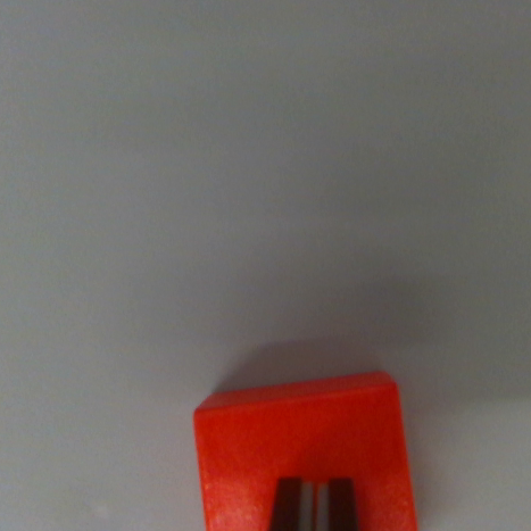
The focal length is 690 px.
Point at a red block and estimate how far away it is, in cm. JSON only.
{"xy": [318, 431], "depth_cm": 14.8}
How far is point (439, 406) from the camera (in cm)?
16.6
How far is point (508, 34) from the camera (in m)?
0.166
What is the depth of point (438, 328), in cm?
16.6
